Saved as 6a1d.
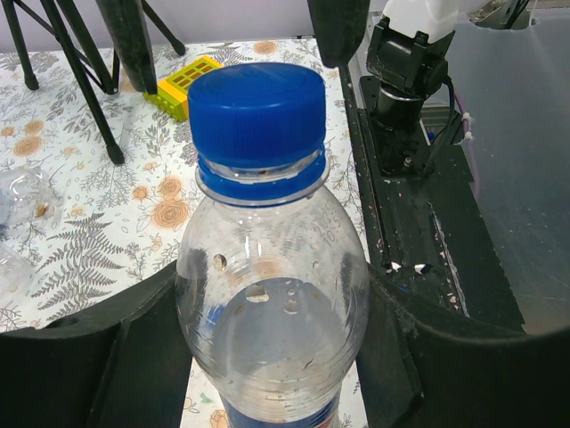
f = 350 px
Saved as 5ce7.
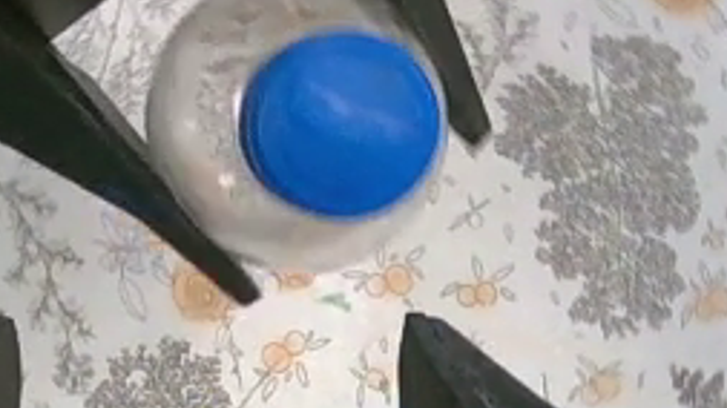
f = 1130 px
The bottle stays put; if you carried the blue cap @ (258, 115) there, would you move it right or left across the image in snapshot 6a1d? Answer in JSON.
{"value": "left"}
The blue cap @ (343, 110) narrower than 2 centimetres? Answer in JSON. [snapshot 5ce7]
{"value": false}
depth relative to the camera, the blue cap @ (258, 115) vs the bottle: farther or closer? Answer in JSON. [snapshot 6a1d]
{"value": "closer"}
